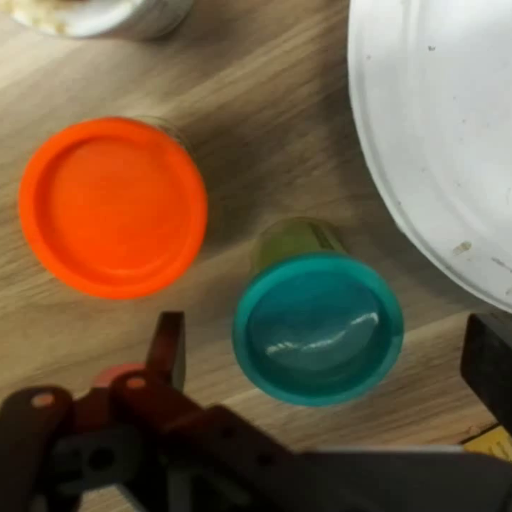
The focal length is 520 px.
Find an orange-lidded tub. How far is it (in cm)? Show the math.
Position in the image: (113, 208)
Endpoints: (18, 208), (207, 208)
Span in the image = 207 − 18 = 189 px
Real span ≈ 5.1 cm
Depth = focal length × real span / span in the image = 520 × 5.1 / 189 = 14.0 cm
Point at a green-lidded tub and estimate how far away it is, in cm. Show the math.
Position in the image: (318, 328)
Endpoints: (244, 291), (401, 348)
Span in the image = √((401 − 244)² + (348 − 291)²) = 167 px
Real span ≈ 5.0 cm
Depth = focal length × real span / span in the image = 520 × 5.0 / 167 = 15.6 cm
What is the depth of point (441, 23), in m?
0.167
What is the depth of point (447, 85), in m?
0.174
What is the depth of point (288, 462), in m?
0.084
